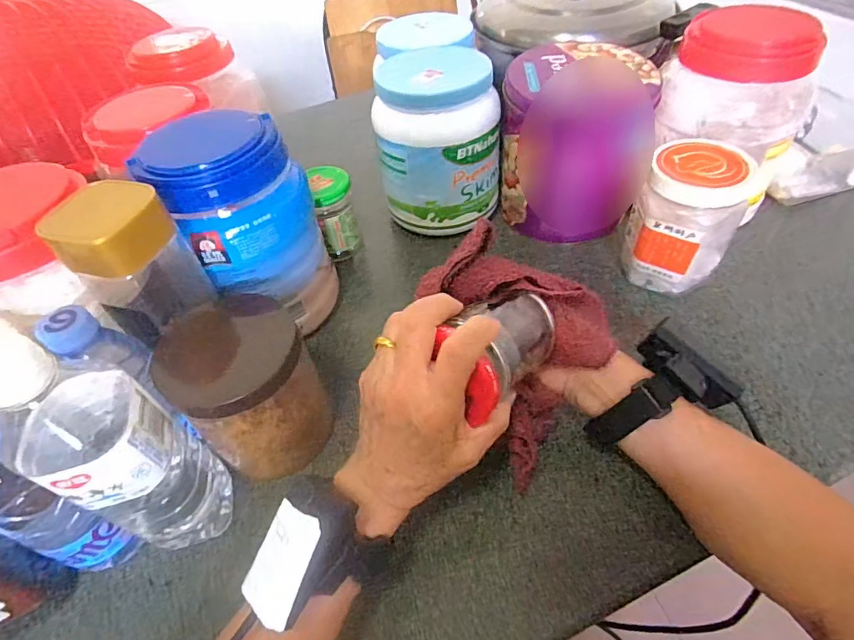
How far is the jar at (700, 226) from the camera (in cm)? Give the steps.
Edge pixels: (716, 141), (655, 292)
True span ≈ 15.9 cm
Apparent span = sqrt((716 - 655)^2 + (292 - 141)^2) = 163 px
Focal length ≈ 470 px
Distance = focal length * true span / apparent span = 470 * 15.9 / 163 = 45.8 cm
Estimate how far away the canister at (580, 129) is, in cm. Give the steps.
Edge pixels: (580, 42), (580, 241)
True span ≈ 22.4 cm
Apparent span = 241 - 42 = 199 px
Distance = focal length * true span / apparent span = 470 * 22.4 / 199 = 52.9 cm
